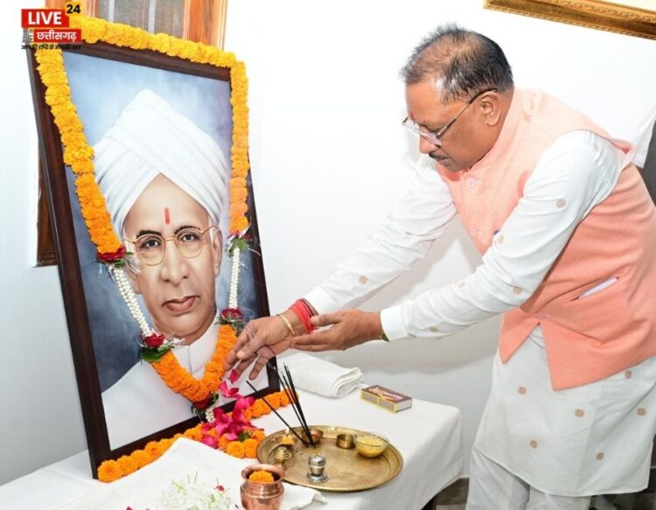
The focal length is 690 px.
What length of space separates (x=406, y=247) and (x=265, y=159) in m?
0.91

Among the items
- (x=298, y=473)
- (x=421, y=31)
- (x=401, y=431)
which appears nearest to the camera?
(x=298, y=473)

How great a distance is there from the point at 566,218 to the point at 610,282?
0.96ft

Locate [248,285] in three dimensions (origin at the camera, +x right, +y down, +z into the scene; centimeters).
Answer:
(-25, 10, 216)

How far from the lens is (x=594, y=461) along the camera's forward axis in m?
1.93

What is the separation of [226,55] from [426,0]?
3.51 ft

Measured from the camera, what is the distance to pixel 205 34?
237cm

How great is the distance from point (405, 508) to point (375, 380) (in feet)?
4.07

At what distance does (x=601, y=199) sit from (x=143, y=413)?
1.30 metres

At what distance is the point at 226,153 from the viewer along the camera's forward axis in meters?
2.12

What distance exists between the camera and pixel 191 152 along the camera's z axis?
6.51ft

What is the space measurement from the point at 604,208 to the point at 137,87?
1.27m

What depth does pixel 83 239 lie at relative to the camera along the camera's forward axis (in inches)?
65.1

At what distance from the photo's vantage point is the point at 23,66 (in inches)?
74.9

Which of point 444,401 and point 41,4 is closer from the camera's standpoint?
point 41,4

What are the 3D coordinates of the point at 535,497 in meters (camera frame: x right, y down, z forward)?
(0.61, 0.71, 2.02)

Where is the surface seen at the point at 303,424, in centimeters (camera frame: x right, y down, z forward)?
(-7, 46, 188)

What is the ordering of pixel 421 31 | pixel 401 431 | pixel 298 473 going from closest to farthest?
pixel 298 473
pixel 401 431
pixel 421 31

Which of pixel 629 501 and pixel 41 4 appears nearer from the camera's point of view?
pixel 41 4

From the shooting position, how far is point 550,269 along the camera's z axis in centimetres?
185

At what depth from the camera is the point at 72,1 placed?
1938mm

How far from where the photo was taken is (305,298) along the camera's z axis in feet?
7.09
